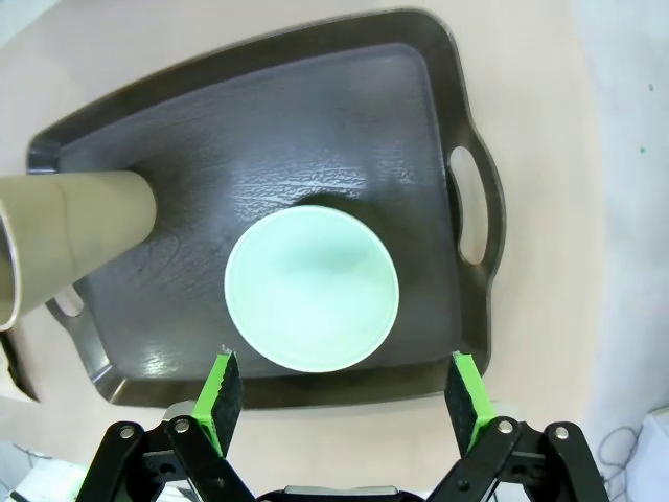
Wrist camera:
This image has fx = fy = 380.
Q1. How much distance separates the camera from pixel column 348, row 228? Measure in inches. Use a full sentence.
A1. The z-distance from the camera to pixel column 348, row 228 is 9.1 inches.

Q2. Let me know the depth of the mint bowl at column 312, row 301. Measure in inches. Use a full sentence.
A2. The distance between the lens and the mint bowl at column 312, row 301 is 11.5 inches.

Q3. At what distance from the camera does pixel column 152, row 128 appear? Measure in inches. Use a full sentence.
A3. From where the picture was taken, pixel column 152, row 128 is about 10.7 inches away.

Q4. Please identify which of pixel column 353, row 408 and pixel column 639, row 328 is nearest the camera. Use a full sentence.
A4. Of pixel column 353, row 408 and pixel column 639, row 328, the one in front from the camera's view is pixel column 353, row 408.

